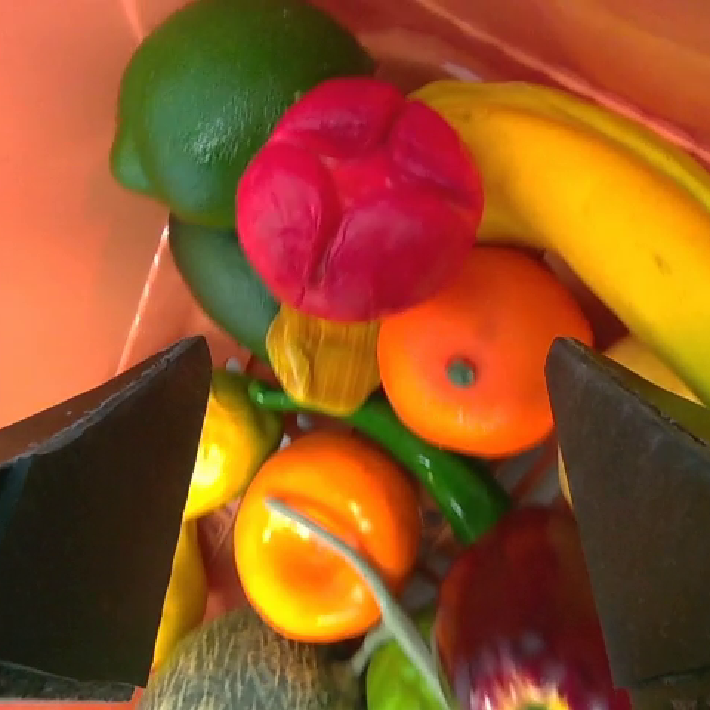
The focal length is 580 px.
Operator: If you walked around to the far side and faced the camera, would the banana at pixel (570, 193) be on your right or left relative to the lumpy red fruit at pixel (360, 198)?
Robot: left
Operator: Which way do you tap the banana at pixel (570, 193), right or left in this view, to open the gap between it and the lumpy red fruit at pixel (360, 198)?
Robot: right
